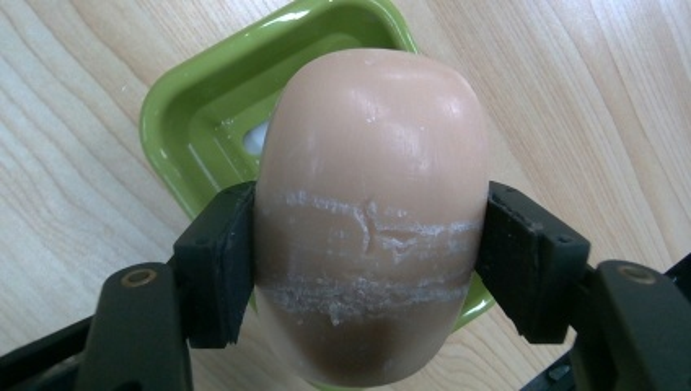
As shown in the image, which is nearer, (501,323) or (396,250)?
(396,250)

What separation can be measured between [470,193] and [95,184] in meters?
0.139

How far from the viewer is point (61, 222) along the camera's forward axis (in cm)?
13.7

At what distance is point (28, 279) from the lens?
0.454 ft

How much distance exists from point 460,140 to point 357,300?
0.042 metres

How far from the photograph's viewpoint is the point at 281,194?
7.8 cm

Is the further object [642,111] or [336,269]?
[642,111]

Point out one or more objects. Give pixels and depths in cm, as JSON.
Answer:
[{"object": "green soap dish", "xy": [212, 105], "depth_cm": 13.0}]

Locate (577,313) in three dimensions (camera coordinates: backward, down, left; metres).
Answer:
(-0.069, 0.023, -0.045)

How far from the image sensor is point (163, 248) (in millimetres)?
145

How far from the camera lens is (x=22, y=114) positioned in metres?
0.130

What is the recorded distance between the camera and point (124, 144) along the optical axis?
13.8 centimetres

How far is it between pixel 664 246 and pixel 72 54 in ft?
0.977

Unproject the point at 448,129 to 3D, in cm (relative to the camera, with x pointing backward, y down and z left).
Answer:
(-7.6, -1.4, -2.2)

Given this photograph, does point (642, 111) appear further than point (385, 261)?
Yes

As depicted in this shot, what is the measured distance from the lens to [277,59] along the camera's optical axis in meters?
0.127

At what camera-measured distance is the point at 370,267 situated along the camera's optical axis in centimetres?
7.6

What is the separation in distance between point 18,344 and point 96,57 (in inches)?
4.62
